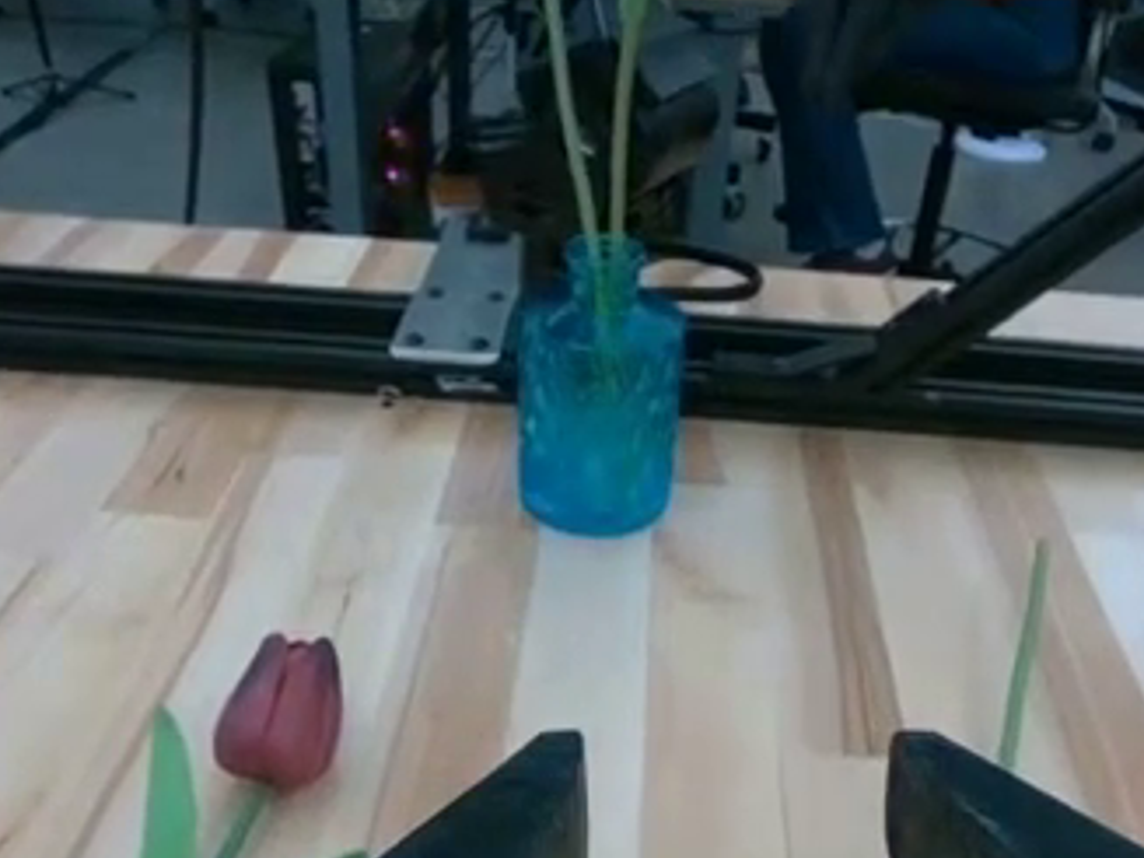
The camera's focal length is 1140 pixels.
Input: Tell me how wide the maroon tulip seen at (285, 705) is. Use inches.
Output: 1.2 in.
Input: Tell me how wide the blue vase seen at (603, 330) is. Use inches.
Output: 2.4 in.
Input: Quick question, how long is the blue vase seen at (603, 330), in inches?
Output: 4.4 in.
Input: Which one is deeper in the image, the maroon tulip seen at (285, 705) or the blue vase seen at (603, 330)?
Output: The blue vase.
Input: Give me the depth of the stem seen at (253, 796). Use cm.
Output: 33.7 cm.
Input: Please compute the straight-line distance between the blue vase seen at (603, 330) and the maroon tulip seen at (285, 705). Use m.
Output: 0.186 m.
